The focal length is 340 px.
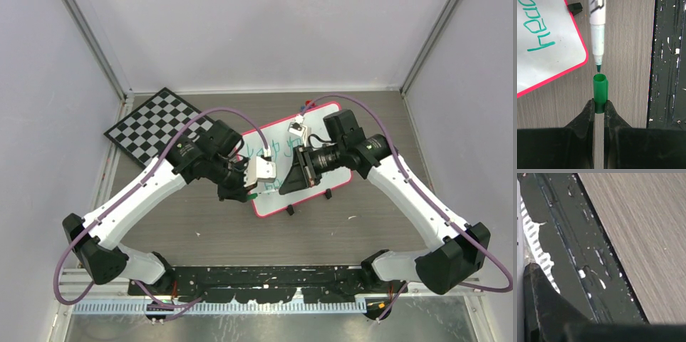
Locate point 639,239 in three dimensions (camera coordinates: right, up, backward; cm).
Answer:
(4.1, 2.2, -40.4)

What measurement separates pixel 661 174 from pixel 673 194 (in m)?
0.026

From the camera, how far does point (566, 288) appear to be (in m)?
0.473

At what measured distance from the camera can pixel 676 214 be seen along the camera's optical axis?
376 millimetres

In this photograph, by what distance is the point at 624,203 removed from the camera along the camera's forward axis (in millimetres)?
411

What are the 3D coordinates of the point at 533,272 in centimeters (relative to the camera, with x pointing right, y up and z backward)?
(-2.4, -0.6, -12.1)

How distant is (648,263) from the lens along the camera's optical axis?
0.402 m

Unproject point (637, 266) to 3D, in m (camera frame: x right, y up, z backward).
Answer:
(0.039, -0.010, -0.410)

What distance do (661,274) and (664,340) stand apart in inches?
14.23

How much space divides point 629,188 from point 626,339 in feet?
1.246

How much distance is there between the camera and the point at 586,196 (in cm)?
44.4

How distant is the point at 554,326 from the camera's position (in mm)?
78

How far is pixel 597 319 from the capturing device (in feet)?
1.467

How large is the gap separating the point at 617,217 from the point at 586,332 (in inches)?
15.16

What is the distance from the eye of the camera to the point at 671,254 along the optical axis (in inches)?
15.12

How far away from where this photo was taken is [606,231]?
1.409 ft
